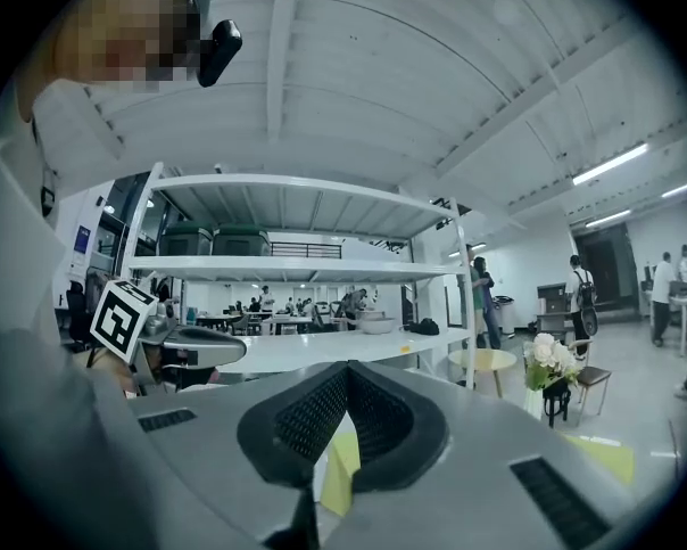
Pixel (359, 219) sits 1251 mm from the camera.
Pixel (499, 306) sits 3168 mm from the camera.
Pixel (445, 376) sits 1355 mm from the camera.
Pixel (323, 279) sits 1254 mm from the camera.
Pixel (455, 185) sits 2005 mm from the camera.
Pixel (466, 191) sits 2094 mm from the camera.
